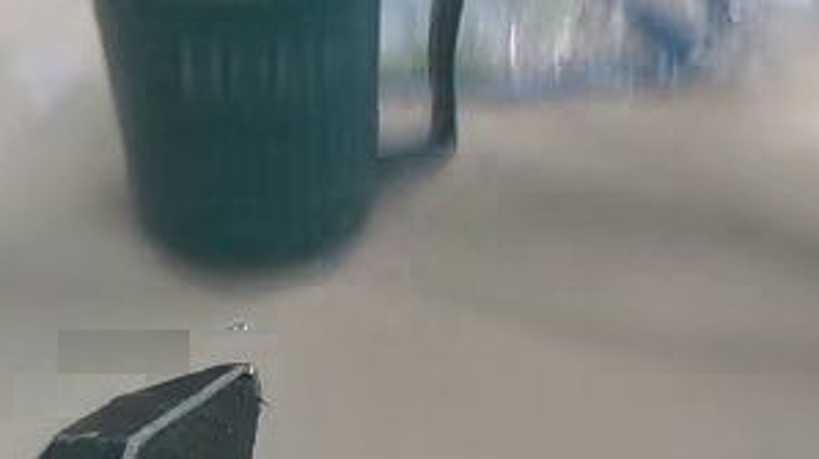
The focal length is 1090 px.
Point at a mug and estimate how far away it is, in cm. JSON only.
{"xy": [292, 138], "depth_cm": 30.6}
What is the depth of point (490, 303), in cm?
30.9
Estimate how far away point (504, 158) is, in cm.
37.0
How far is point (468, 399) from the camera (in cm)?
28.0
